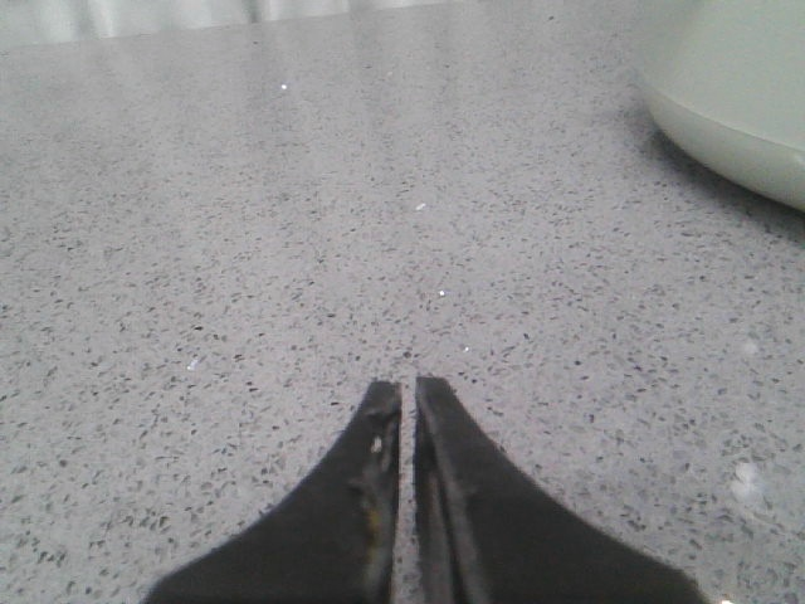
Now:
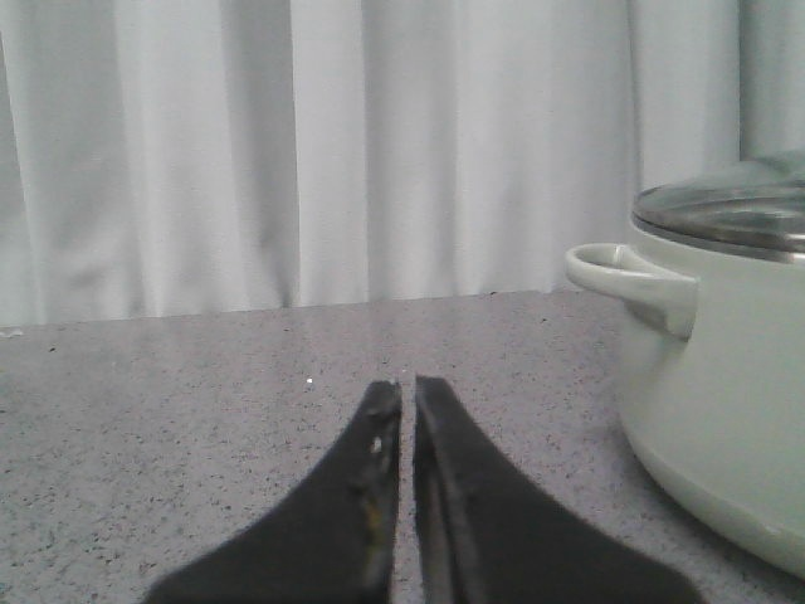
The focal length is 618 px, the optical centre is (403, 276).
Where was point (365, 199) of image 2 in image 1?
out of view
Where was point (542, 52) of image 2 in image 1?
out of view
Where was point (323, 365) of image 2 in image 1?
[299, 74]
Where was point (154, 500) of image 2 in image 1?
[118, 198]
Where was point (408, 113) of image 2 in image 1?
out of view
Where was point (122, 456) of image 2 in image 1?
[81, 162]
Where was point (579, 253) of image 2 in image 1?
out of view
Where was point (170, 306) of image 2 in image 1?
[123, 22]
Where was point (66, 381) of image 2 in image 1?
[15, 100]
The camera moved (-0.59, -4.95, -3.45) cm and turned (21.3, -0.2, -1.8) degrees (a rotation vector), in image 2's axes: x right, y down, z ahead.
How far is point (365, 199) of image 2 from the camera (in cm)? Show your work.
Same point in image 1: out of view, so can't triangulate
Depth ≈ 65.8 cm
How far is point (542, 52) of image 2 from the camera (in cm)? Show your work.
Same point in image 1: out of view, so can't triangulate
Depth ≈ 62.0 cm
